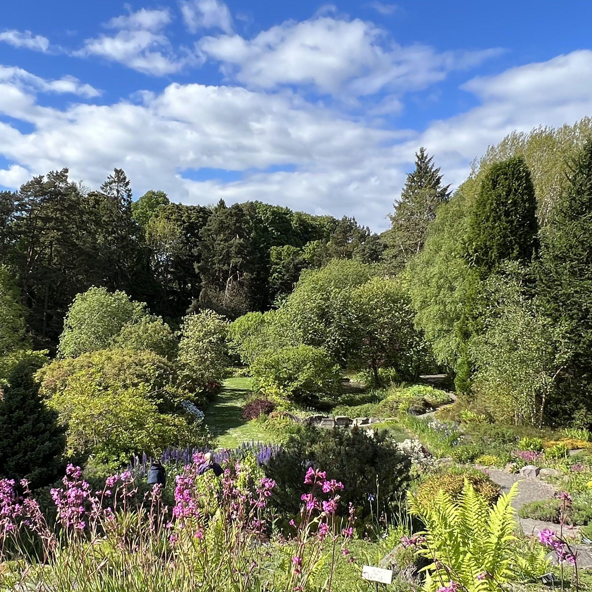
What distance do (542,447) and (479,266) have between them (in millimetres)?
5751

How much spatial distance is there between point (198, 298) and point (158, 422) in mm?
18577

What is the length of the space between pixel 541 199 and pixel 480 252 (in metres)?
3.93

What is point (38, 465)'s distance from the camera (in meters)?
5.93

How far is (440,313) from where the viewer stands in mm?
15607

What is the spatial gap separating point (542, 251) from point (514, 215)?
219 centimetres

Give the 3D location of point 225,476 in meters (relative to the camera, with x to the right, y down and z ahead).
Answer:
(-0.43, 1.10, 3.31)

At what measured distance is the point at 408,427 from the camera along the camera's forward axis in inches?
477

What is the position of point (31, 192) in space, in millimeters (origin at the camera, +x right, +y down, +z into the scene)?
(-11518, -4366, 24360)

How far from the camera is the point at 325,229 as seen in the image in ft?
127

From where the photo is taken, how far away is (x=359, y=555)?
4.05 metres

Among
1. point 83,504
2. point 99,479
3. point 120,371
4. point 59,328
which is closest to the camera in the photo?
point 83,504

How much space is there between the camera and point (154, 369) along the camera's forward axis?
12104 mm

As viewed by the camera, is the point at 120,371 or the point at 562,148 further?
the point at 562,148

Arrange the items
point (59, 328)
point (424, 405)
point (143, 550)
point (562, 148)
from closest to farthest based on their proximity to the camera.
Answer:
point (143, 550), point (424, 405), point (562, 148), point (59, 328)

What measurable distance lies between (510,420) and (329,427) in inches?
160

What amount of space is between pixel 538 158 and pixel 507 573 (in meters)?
17.7

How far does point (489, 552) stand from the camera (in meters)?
2.51

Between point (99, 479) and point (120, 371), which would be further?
point (120, 371)

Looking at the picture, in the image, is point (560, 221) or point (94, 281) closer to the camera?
point (560, 221)

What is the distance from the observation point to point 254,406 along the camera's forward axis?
13.3m

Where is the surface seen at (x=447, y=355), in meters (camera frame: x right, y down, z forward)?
(3.97, 1.67, 15.27)

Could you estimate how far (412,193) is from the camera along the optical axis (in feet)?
89.6
